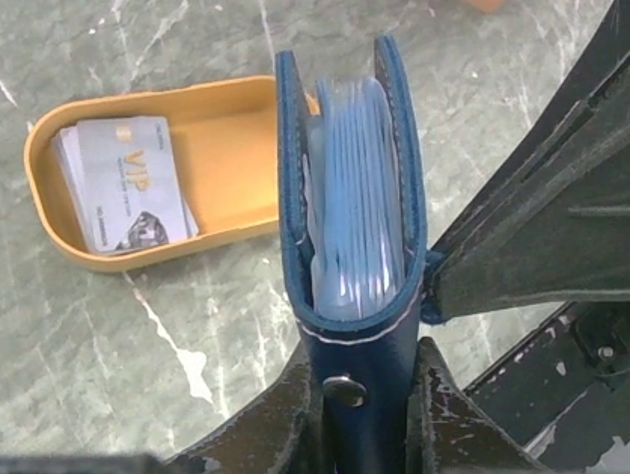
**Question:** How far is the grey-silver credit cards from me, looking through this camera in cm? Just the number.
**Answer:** 40.8

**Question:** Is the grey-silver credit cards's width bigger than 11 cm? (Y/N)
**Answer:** N.

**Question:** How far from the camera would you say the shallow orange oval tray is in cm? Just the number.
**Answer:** 46.6

